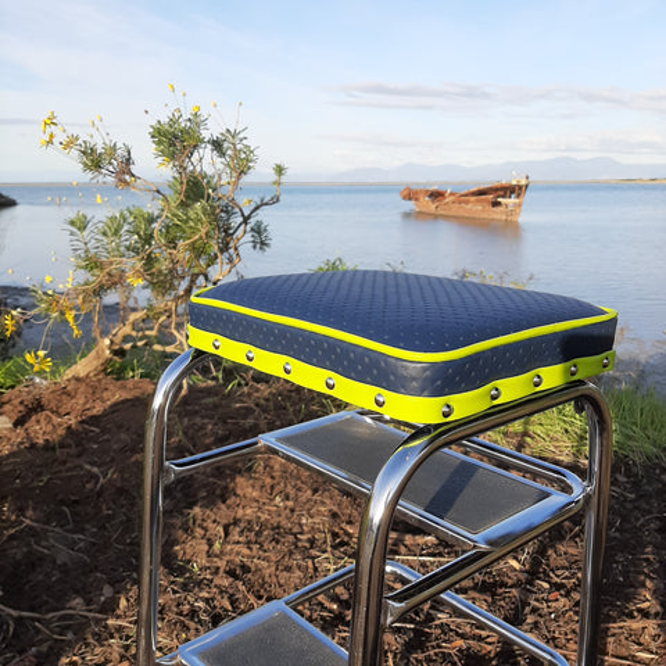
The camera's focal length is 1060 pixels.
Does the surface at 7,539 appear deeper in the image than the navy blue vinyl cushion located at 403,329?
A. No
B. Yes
B. Yes
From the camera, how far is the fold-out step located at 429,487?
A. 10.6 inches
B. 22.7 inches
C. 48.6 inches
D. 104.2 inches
C. 48.6 inches
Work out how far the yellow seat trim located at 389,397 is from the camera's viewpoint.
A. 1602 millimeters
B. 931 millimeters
B. 931 millimeters
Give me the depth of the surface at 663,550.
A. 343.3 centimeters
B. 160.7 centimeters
B. 160.7 centimeters
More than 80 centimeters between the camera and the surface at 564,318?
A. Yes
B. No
A. Yes
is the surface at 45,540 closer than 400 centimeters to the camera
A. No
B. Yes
B. Yes
